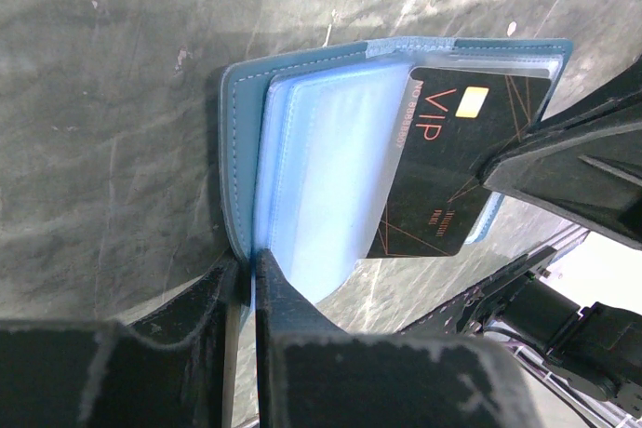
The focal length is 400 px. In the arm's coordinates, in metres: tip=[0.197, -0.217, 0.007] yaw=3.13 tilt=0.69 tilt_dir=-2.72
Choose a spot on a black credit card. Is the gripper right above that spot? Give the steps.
Black credit card: pixel (468, 113)
Going straight down, the gripper lands at: (241, 247)
Error right in the picture ≈ 0.076 m
Error up in the picture ≈ 0.046 m
Picture right, in the arm's axes = (cos(yaw), sin(yaw)) = (cos(3.13), sin(3.13)) = (-1.000, 0.012)
Picture up, in the arm's axes = (-sin(yaw), cos(yaw)) = (-0.012, -1.000)
Move = error right · picture right + error up · picture up = 0.076 · (-1.000, 0.012) + 0.046 · (-0.012, -1.000) = (-0.077, -0.045) m
Target = tip + move = (0.197, -0.217) + (-0.077, -0.045) = (0.120, -0.262) m
Distance to move = √((-0.077)² + (-0.045)²) = 0.089 m
Lined up (within 0.02 m)? 0.089 ≥ 0.02, so no
